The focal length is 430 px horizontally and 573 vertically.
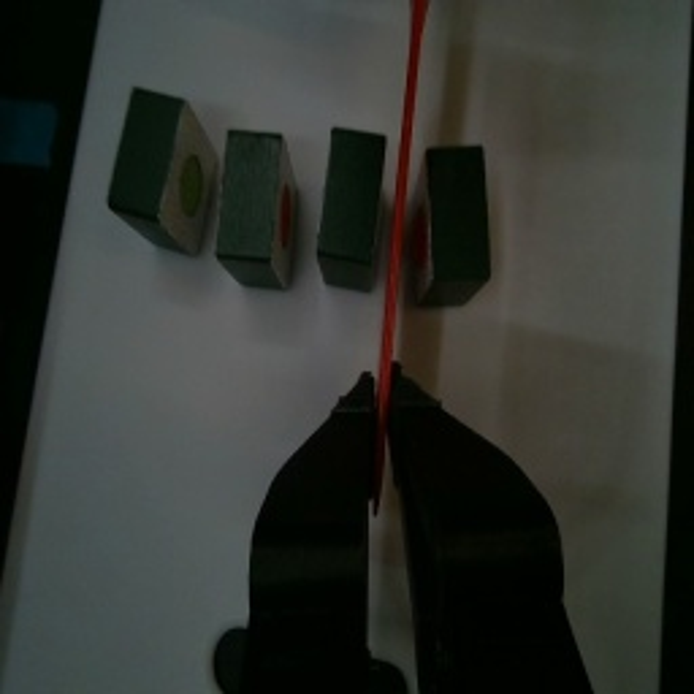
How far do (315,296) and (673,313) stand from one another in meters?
0.146

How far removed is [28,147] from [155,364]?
9.4cm

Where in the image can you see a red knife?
(405,164)

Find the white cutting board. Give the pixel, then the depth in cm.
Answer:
[191, 448], 17.9 cm

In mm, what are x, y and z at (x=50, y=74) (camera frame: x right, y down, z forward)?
(-133, -92, 187)

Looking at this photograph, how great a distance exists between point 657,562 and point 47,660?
9.99 inches

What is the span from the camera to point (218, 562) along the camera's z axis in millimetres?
177

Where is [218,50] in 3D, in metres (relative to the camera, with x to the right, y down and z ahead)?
(-0.057, -0.098, 0.183)

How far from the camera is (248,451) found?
178mm

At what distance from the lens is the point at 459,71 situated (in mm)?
178

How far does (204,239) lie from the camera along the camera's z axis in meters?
0.181

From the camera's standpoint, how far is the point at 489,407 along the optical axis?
0.173m

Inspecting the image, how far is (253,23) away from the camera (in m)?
0.183

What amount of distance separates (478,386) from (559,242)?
5.6 cm

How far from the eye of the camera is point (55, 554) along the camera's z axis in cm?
18.0

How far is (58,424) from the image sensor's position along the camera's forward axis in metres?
0.182
